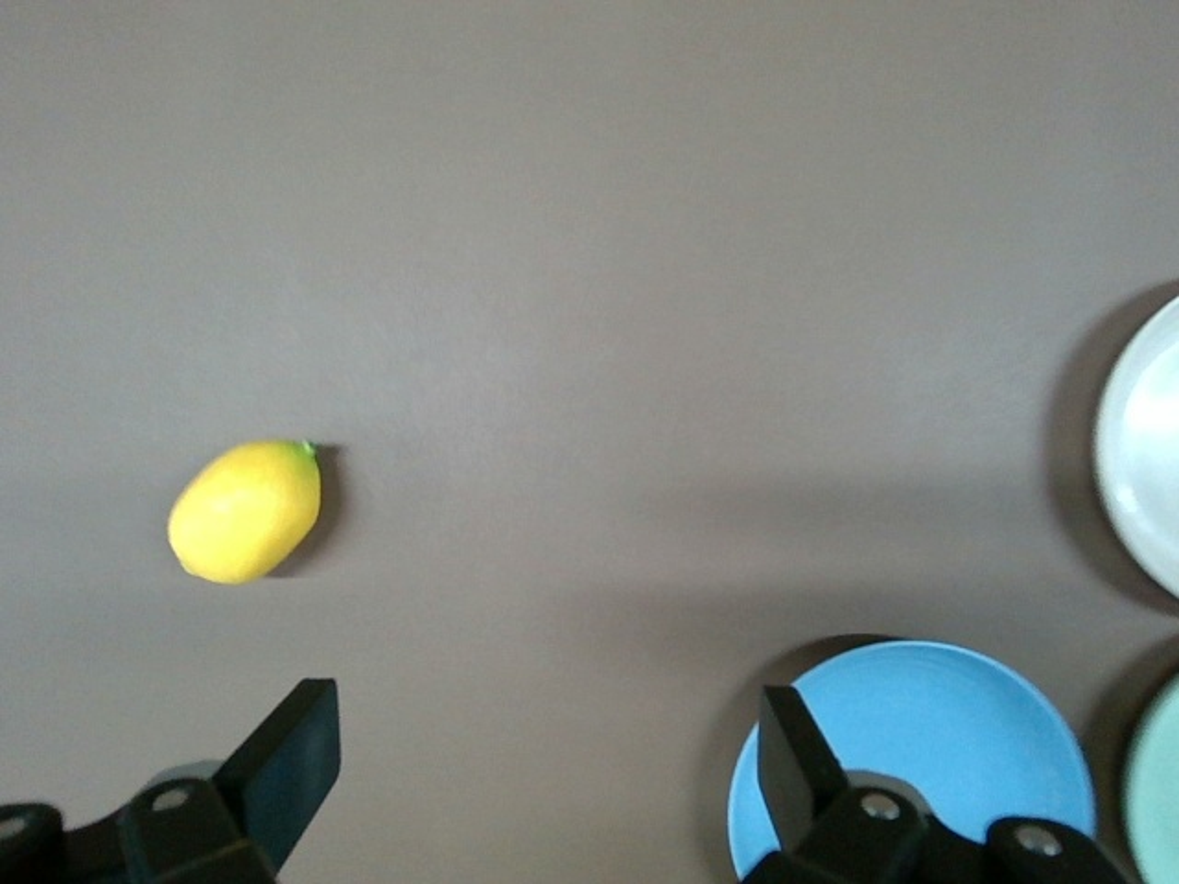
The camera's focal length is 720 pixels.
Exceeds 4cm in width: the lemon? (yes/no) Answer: yes
